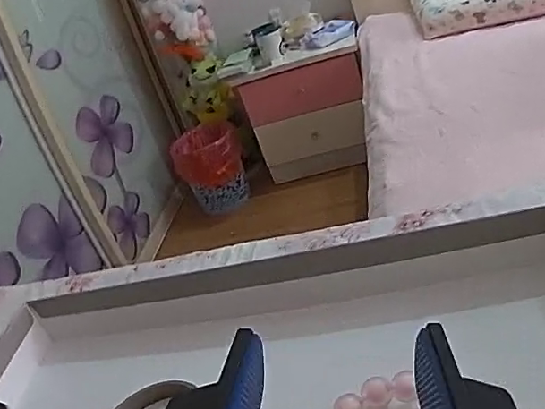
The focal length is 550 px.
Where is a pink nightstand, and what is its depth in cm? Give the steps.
Pixel: (303, 105)
Endpoints: (289, 52), (319, 172)
Apparent size = sqrt((319 - 289)^2 + (172 - 52)^2) = 124 px
Physical size: about 45.7 cm
Distance from the camera = focal length * physical size / apparent size = 550 * 45.7 / 124 = 202.7 cm
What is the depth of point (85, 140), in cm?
163.7
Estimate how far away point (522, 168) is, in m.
0.923
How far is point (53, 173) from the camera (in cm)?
146.8
